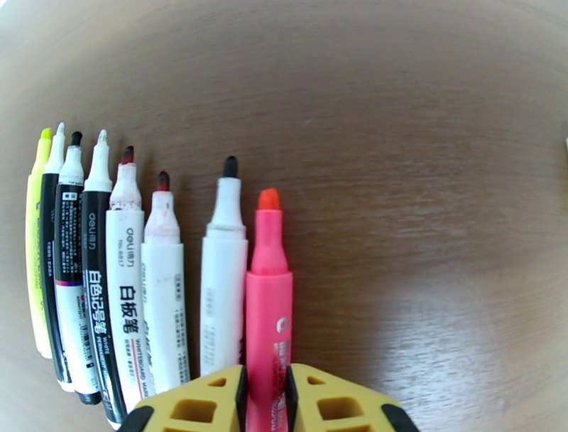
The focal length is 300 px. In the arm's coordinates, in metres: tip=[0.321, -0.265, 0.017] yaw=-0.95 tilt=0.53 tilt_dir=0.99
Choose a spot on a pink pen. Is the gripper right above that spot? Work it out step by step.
Pink pen: at (268, 298)
Spot straight below the gripper: (277, 372)
Gap right in the image ~ -0.002 m
Gap up in the image ~ 0.028 m
Image right, in the arm's axes = (cos(yaw), sin(yaw)) = (cos(-0.95), sin(-0.95)) = (0.582, -0.813)
Image up, in the arm's axes = (-sin(yaw), cos(yaw)) = (0.813, 0.582)
Move = gap right * image right + gap up * image up = -0.002 * (0.582, -0.813) + 0.028 * (0.813, 0.582) = (0.022, 0.018) m
New position = tip + move = (0.321, -0.265) + (0.022, 0.018) = (0.343, -0.247) m
Distance to move = sqrt(0.022**2 + 0.018**2) = 0.028 m
Lined up (within 0.02 m)? 0.028 >= 0.02, so no
